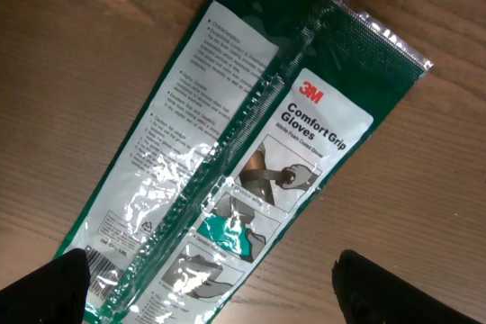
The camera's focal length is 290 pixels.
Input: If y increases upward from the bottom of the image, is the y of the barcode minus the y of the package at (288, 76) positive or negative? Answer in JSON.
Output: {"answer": "negative"}
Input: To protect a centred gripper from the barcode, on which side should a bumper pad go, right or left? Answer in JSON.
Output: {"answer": "left"}
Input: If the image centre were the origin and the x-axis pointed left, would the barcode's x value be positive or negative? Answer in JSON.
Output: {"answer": "positive"}
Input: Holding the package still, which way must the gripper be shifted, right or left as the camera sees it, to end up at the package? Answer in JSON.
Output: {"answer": "right"}
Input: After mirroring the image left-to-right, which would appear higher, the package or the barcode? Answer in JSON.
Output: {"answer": "the package"}
